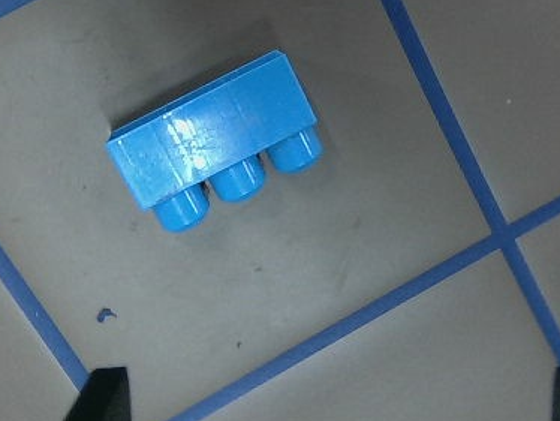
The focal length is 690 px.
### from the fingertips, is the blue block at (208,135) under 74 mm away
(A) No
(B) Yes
A

